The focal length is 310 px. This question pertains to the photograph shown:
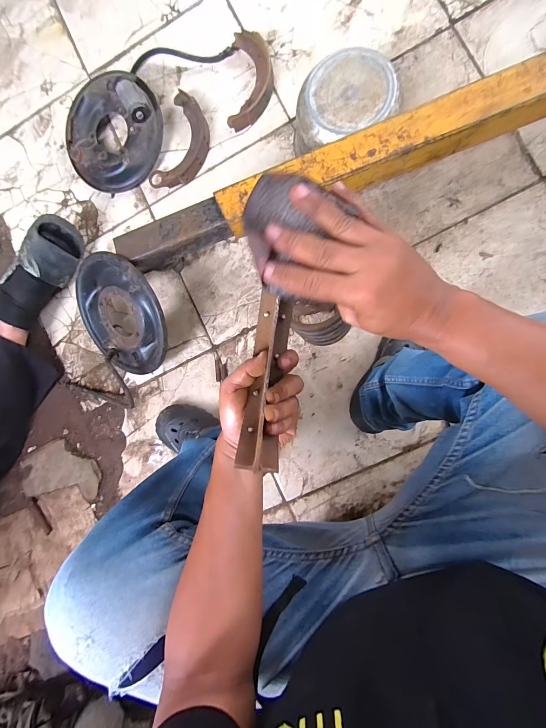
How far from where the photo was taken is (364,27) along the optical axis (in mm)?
712

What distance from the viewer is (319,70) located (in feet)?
1.976

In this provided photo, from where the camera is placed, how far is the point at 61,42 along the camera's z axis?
82.5 cm

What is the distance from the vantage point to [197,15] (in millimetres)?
777

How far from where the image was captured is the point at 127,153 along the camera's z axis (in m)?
0.774

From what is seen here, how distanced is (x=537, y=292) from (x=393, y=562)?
0.613m

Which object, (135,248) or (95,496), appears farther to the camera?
(95,496)

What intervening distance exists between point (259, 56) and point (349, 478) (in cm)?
98.5

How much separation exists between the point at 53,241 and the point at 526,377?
912 millimetres

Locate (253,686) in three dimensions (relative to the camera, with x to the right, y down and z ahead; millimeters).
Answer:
(-17, 291, 283)

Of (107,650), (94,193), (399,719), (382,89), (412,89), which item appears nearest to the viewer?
(399,719)

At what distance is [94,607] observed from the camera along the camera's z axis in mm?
289

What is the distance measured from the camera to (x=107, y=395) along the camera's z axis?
31.92 inches

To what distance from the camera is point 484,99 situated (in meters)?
0.517

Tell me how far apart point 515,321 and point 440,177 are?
61.7cm

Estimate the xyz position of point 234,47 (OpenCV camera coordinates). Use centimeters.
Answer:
(-9.3, -76.2, 75.4)

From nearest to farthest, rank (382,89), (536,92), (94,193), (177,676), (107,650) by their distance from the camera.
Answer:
(177,676)
(107,650)
(536,92)
(382,89)
(94,193)

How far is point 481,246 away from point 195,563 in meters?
0.788

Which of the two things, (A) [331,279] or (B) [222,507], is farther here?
(B) [222,507]

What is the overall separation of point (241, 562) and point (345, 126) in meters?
0.729

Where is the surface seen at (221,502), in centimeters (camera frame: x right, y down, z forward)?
(-5.3, 14.2, 32.2)

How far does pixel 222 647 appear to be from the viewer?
0.885 ft
